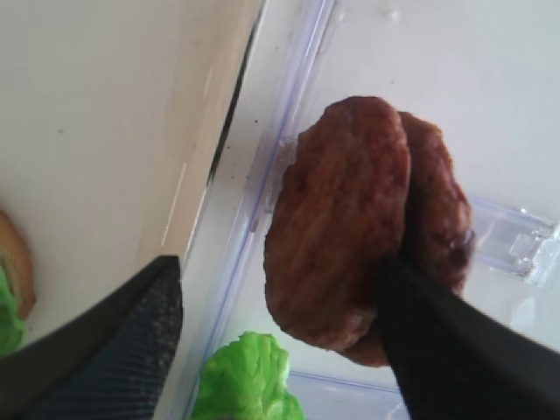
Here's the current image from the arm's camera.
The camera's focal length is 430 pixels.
**A cursor meant for the meat patty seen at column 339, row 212 was placed on the lettuce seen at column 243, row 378 by mistake. Which direction, as seen in this photo, corrects it: left or right?**
right

**Sorting the lettuce and the meat patty by pixel x in descending order, which comes first, the meat patty or the lettuce?**
the meat patty

